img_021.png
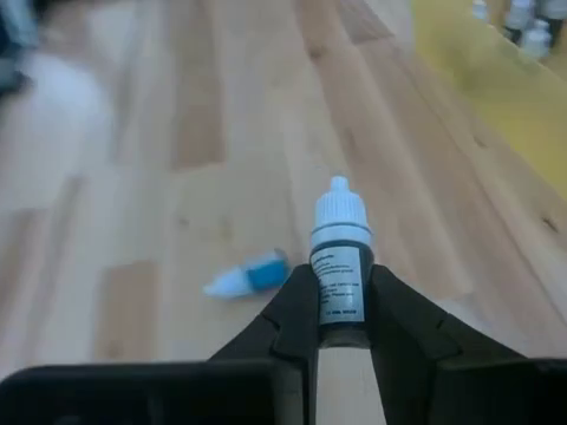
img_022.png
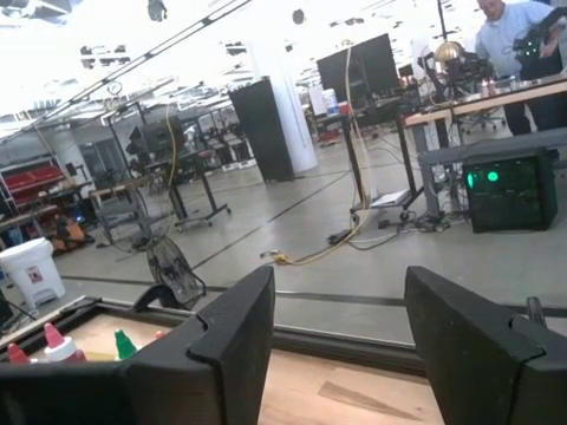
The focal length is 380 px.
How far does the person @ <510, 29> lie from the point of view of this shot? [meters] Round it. 2.55 metres.
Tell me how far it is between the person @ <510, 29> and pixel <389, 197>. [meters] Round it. 1.49 metres.
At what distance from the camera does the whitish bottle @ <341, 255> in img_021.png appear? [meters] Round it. 0.10 metres.
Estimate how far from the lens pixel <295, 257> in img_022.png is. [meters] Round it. 3.00 metres.
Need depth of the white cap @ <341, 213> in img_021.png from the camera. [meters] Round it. 0.11 metres.
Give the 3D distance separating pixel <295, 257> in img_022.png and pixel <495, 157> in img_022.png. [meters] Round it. 1.56 metres.
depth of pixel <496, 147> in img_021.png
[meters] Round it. 0.26 metres.
